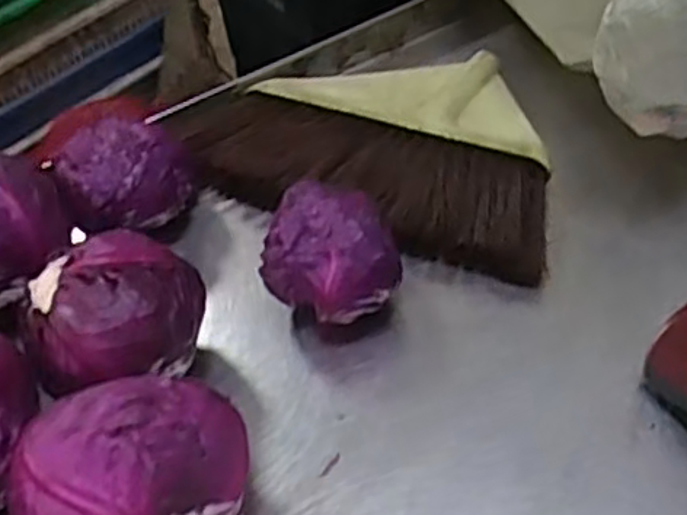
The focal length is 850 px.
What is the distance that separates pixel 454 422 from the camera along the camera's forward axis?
0.538 meters

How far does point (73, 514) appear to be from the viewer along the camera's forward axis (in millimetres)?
417

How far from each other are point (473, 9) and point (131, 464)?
56.9 cm

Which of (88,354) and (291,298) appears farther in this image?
(291,298)

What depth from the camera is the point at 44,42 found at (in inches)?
59.49

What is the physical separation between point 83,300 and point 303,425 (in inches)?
6.25

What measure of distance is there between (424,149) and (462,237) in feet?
0.312

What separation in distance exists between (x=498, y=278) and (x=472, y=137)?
0.385 ft

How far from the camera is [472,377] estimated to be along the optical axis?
1.834ft

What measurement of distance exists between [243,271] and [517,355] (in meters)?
0.212

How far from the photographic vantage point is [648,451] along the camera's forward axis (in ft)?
1.669

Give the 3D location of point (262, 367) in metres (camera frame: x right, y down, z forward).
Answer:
(-0.055, 0.075, 0.585)

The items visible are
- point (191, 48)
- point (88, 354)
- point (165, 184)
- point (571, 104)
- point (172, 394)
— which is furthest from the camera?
point (191, 48)

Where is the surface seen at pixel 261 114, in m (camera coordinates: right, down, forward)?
(-0.068, -0.119, 0.709)

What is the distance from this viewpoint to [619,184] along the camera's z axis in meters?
0.693

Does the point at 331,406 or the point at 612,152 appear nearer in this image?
the point at 331,406

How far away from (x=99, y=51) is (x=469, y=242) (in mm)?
1145

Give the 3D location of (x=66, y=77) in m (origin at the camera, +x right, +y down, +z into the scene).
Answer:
(-0.504, -0.327, 1.559)

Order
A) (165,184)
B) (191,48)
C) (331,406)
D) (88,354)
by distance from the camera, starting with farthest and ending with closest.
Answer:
(191,48)
(165,184)
(331,406)
(88,354)

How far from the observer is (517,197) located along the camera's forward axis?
621 mm

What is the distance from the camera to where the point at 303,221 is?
1.829 feet

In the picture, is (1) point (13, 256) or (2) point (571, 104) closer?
(1) point (13, 256)

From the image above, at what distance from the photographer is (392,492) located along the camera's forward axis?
512 mm
